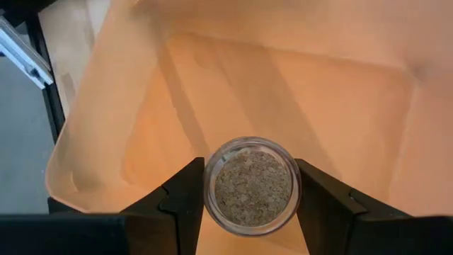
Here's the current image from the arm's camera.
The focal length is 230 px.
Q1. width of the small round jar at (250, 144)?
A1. That'd be about 37 mm.

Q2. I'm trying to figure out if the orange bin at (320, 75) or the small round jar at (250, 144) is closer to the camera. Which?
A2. The nearer one is the small round jar.

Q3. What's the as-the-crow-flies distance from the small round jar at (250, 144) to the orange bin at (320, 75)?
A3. Around 141 mm, point to point.

